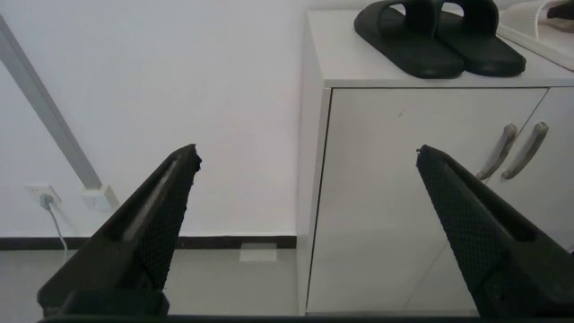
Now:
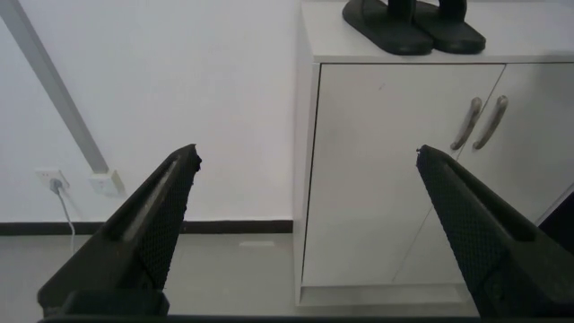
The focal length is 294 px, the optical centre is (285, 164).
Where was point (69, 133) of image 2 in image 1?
[58, 147]
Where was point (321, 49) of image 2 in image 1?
[332, 71]
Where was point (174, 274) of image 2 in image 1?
[171, 294]
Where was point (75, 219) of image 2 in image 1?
[67, 234]
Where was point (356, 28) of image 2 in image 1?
[371, 43]
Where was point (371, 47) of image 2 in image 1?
[390, 67]
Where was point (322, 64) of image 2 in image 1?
[333, 88]
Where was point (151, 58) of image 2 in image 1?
[143, 70]
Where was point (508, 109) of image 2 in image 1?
[548, 136]
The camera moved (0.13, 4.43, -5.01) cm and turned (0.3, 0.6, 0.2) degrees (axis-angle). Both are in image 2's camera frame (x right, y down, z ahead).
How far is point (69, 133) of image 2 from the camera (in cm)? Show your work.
In image 1: (58, 147)
Lens distortion: small
Corrected for the turn = (58, 147) rotated by (-0.3, -0.6, -0.2) degrees = (53, 149)
Parallax in x = 53 - 69 = -16 px
Pixels from centre = 53 - 285 = -232 px
Depth = (focal length * move right - pixels from centre * move ahead) / parallax = (294 * 0.13 - (-232) * (-5.01)) / (-16) = (38.22 - 1162.32) / (-16) = -1124.1 / (-16) = 70.3 cm
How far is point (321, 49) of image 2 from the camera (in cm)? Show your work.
In image 1: (332, 71)
Lens distortion: small
Corrected for the turn = (332, 71) rotated by (-0.3, -0.6, -0.2) degrees = (328, 73)
Parallax in y = 73 - 49 = 24 px
Pixels from centre = 73 - 164 = -91 px
Depth = (focal length * move down - pixels from centre * move ahead) / parallax = (294 * 4.43 - (-91) * (-5.01)) / 24 = (1302.42 - 455.91) / 24 = 846.51 / 24 = 35.3 cm
